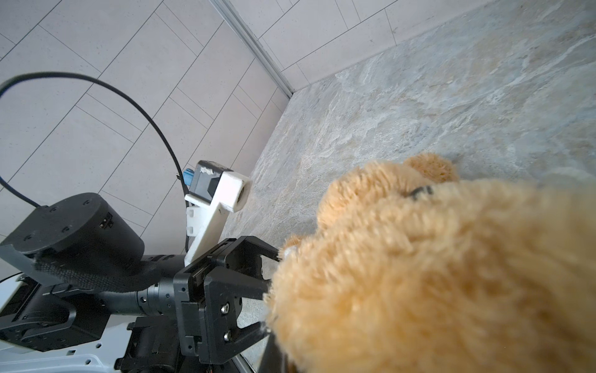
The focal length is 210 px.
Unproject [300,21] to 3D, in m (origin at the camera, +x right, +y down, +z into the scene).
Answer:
(0.037, -0.479, 0.599)

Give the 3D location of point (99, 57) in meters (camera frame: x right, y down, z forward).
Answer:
(-0.463, -0.333, 0.522)

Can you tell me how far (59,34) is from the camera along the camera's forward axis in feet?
1.582

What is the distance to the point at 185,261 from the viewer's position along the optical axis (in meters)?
0.189

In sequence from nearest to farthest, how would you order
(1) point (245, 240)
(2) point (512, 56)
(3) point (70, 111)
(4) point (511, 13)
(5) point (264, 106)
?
(1) point (245, 240) < (2) point (512, 56) < (4) point (511, 13) < (3) point (70, 111) < (5) point (264, 106)

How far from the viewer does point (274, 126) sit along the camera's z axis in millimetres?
831

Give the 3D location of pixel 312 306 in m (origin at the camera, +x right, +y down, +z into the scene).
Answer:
(0.007, 0.028, 0.061)

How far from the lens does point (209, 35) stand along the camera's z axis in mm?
658

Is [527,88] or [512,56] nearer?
[527,88]

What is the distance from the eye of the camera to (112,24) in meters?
0.530

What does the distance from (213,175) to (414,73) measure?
17.88 inches

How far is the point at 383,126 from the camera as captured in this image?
40.7cm

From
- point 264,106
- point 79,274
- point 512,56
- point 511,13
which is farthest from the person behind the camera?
point 264,106

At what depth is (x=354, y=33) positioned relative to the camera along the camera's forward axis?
21.81 inches

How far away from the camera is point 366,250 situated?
0.061 meters

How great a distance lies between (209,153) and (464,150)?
645mm

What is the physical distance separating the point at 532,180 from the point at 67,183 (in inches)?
32.91

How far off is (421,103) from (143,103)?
2.206ft

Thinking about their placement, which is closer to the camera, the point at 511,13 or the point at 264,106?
the point at 511,13

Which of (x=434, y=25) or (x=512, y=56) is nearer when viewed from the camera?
(x=512, y=56)

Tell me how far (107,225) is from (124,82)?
1.822 ft

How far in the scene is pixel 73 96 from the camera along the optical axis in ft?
1.638

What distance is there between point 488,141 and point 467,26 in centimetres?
26.8
